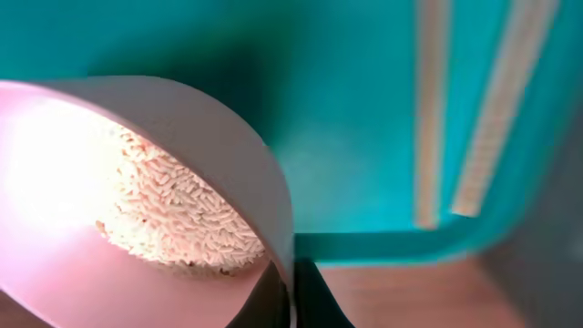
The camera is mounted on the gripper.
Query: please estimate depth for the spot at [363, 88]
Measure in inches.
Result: Approximately 5.0 inches
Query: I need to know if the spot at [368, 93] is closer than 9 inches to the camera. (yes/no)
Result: Yes
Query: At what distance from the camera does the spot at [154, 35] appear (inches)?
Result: Approximately 4.8 inches
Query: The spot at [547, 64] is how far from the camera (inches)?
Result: Approximately 4.7 inches
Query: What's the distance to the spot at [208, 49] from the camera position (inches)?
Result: Approximately 4.8 inches
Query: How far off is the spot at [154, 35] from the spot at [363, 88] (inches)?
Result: Approximately 3.5 inches
